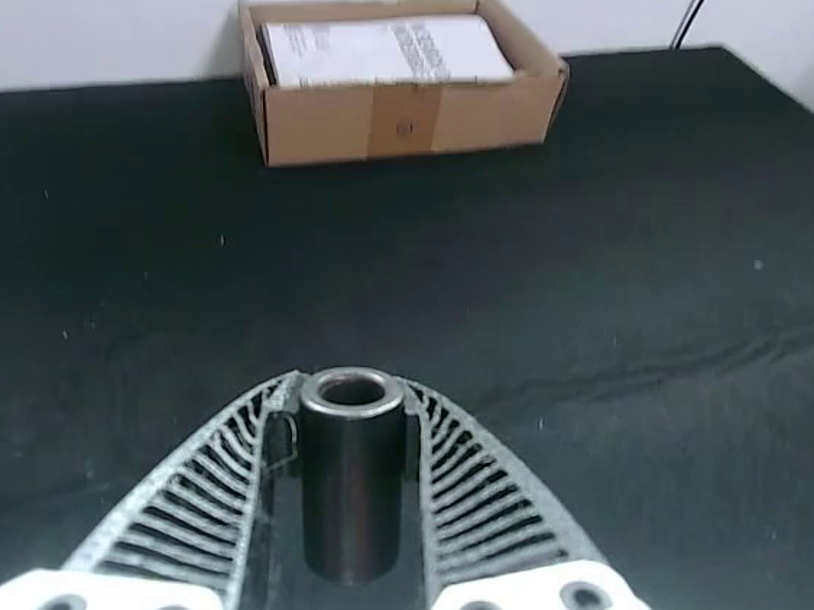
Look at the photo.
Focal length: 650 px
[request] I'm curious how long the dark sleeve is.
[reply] approx. 0.041m
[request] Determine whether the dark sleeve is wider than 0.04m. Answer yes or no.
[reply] no
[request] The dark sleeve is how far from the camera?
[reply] approx. 0.116m
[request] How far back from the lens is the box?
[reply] approx. 0.380m
